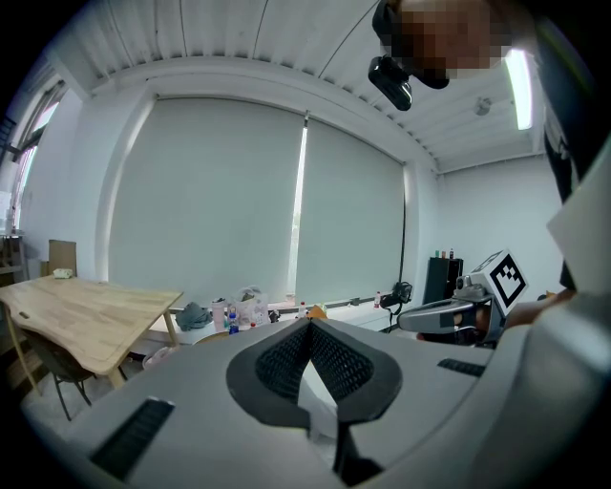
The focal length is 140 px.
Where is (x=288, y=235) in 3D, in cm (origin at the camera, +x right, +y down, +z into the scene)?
(-16.9, -10.8, 132.4)

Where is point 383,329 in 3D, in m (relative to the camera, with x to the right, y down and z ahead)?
(0.952, 1.037, 1.540)

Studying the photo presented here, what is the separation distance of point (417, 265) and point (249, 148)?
248.2 cm

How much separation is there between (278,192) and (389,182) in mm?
1590

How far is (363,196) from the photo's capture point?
5.234 feet

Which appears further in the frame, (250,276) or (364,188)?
(364,188)

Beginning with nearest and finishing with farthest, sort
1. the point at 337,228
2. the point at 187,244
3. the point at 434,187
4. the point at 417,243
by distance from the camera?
the point at 187,244 → the point at 337,228 → the point at 417,243 → the point at 434,187

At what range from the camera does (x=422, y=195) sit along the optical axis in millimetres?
1791

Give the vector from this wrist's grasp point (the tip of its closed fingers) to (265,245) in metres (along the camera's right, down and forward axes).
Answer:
(-0.371, -0.064, 1.136)

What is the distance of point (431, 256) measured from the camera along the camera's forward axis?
192.5 cm

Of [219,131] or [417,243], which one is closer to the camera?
[219,131]

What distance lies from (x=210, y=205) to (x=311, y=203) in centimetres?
90.2

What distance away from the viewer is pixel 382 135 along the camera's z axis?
152.0cm

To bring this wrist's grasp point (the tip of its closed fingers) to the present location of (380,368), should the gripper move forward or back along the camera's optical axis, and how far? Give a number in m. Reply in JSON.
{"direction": "back", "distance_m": 0.057}

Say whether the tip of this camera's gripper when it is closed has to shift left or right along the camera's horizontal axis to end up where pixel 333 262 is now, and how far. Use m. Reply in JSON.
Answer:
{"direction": "right", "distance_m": 0.266}

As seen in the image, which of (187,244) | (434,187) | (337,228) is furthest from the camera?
(434,187)

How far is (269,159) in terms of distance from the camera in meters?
1.213

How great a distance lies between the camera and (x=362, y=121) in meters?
1.377

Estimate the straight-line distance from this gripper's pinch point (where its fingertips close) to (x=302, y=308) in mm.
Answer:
1133

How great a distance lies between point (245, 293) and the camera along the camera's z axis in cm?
117.2

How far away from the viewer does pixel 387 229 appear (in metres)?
1.775

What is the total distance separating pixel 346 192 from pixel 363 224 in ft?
1.390

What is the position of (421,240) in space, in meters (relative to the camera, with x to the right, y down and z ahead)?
(1.654, -0.100, 1.772)

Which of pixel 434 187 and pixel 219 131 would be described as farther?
pixel 434 187

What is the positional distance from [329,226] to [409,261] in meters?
1.395

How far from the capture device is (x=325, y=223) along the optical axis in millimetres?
1413

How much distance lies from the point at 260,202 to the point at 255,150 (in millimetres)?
519
